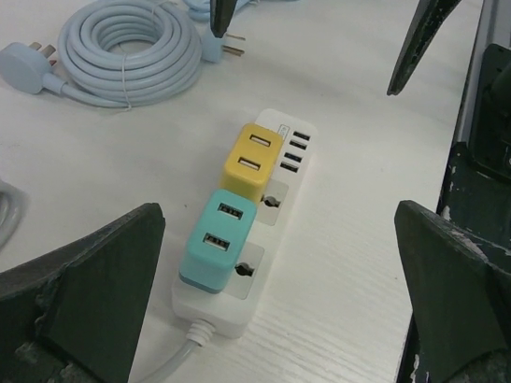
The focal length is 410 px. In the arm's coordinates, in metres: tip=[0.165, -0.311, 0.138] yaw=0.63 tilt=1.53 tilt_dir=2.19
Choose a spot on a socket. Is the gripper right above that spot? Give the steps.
Socket: at (224, 308)
Going straight down, the gripper lands at: (251, 298)
Offset right in the picture ≈ -0.015 m
Offset up in the picture ≈ -0.007 m
Picture right, in the arm's axes = (cos(yaw), sin(yaw)) = (cos(0.63), sin(0.63)) = (0.808, 0.589)
Picture up, in the arm's axes = (-sin(yaw), cos(yaw)) = (-0.589, 0.808)
Move = offset right * picture right + offset up * picture up = -0.015 * (0.808, 0.589) + (-0.007) * (-0.589, 0.808) = (-0.008, -0.014) m
Goal = tip + move = (0.165, -0.311) + (-0.008, -0.014) = (0.157, -0.325) m
Distance to move = sqrt((-0.008)^2 + (-0.014)^2) = 0.016 m
Lined up (within 0.02 m)? 0.016 < 0.02, so yes
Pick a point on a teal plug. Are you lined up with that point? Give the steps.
Teal plug: at (216, 242)
Going straight down, the gripper lands at: (251, 298)
Offset right in the picture ≈ -0.023 m
Offset up in the picture ≈ 0.013 m
Picture right, in the arm's axes = (cos(yaw), sin(yaw)) = (cos(0.63), sin(0.63)) = (0.808, 0.589)
Picture up, in the arm's axes = (-sin(yaw), cos(yaw)) = (-0.589, 0.808)
Move = offset right * picture right + offset up * picture up = -0.023 * (0.808, 0.589) + 0.013 * (-0.589, 0.808) = (-0.026, -0.003) m
Goal = tip + move = (0.165, -0.311) + (-0.026, -0.003) = (0.139, -0.314) m
Distance to move = sqrt((-0.026)^2 + (-0.003)^2) = 0.026 m
Lined up (within 0.02 m)? 0.026 >= 0.02, so no
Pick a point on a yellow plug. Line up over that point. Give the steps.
Yellow plug: at (252, 158)
Going straight down, the gripper lands at: (251, 298)
Offset right in the picture ≈ -0.007 m
Offset up in the picture ≈ 0.062 m
Picture right, in the arm's axes = (cos(yaw), sin(yaw)) = (cos(0.63), sin(0.63)) = (0.808, 0.589)
Picture up, in the arm's axes = (-sin(yaw), cos(yaw)) = (-0.589, 0.808)
Move = offset right * picture right + offset up * picture up = -0.007 * (0.808, 0.589) + 0.062 * (-0.589, 0.808) = (-0.042, 0.046) m
Goal = tip + move = (0.165, -0.311) + (-0.042, 0.046) = (0.123, -0.265) m
Distance to move = sqrt((-0.042)^2 + 0.046^2) = 0.062 m
Lined up before the move (within 0.02 m)? 0.062 >= 0.02, so no
